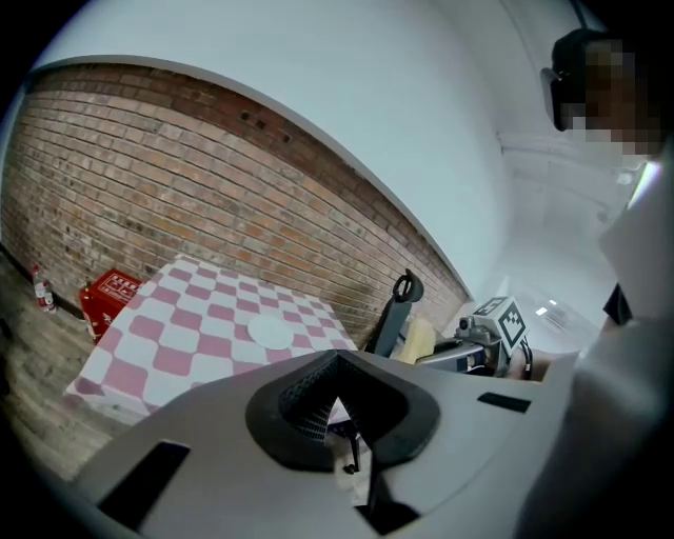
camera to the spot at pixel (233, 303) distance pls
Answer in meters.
0.501

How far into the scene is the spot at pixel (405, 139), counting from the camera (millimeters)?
577

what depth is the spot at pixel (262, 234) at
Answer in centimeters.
66.4

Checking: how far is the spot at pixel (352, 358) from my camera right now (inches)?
3.7

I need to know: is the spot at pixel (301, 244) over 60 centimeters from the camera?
yep

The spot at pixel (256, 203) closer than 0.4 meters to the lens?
nope

